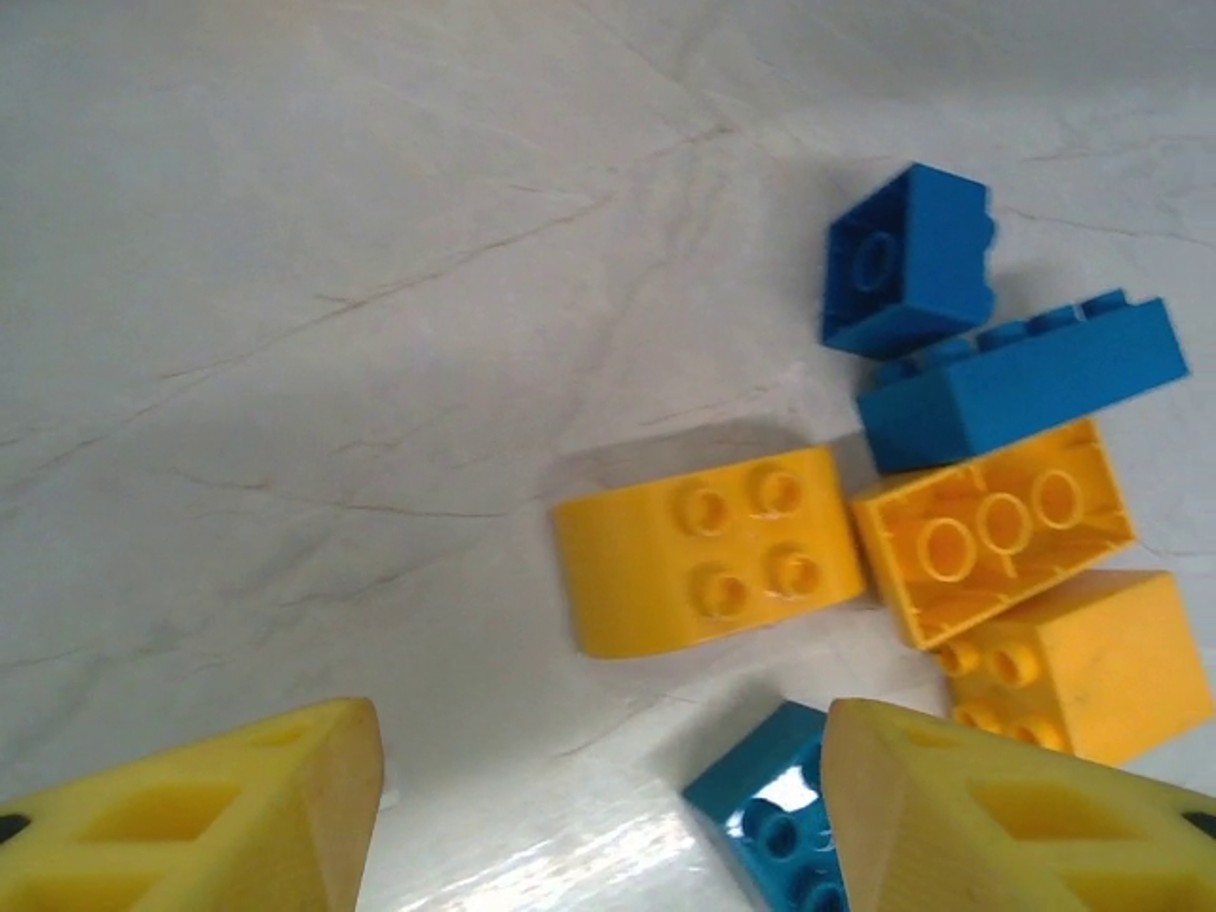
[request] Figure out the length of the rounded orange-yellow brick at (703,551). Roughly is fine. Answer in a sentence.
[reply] The estimated length of the rounded orange-yellow brick at (703,551) is 0.06 meters.
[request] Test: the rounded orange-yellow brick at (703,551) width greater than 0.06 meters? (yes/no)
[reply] no
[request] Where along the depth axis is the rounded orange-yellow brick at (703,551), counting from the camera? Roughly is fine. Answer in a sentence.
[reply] The depth of the rounded orange-yellow brick at (703,551) is 0.14 meters.
